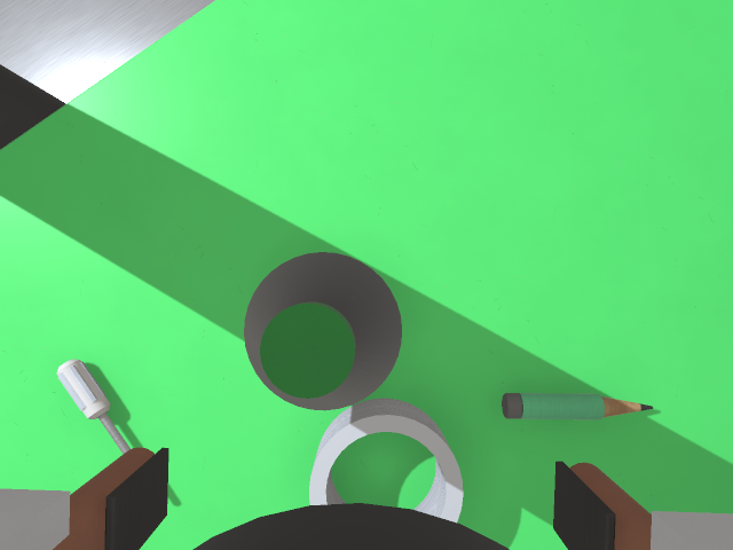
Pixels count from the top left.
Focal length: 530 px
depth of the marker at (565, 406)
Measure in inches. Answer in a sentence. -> The camera is separated from the marker at (565, 406) by 14.5 inches.
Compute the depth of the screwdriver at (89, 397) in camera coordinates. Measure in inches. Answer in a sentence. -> From where the picture was taken, the screwdriver at (89, 397) is about 14.4 inches away.
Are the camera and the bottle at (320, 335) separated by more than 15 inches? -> no
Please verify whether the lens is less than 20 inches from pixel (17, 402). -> yes
